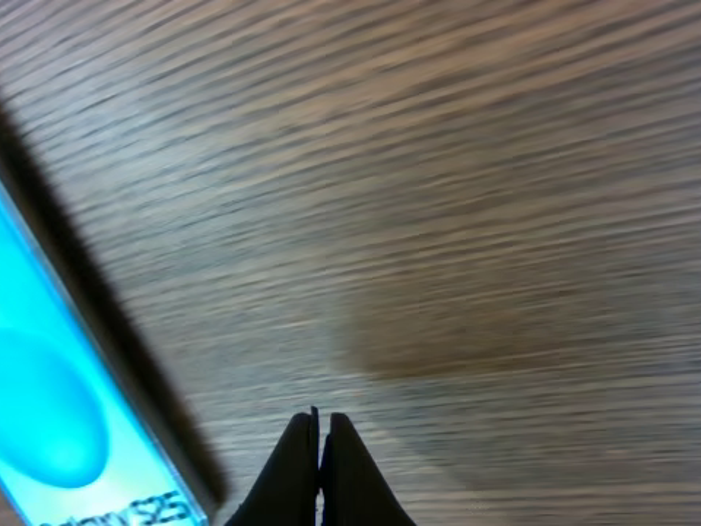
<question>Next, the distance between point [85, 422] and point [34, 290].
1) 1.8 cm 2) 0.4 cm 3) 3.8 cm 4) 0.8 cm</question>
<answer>3)</answer>
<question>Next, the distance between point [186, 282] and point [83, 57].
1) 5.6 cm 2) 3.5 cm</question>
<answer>1)</answer>
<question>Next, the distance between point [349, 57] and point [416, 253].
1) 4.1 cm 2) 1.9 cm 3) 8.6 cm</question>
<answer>1)</answer>
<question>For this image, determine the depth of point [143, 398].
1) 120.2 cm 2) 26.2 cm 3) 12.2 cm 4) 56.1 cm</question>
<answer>3)</answer>
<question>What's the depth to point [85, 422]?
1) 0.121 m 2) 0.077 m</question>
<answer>1)</answer>
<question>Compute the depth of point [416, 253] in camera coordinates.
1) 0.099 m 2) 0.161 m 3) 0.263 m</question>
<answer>1)</answer>
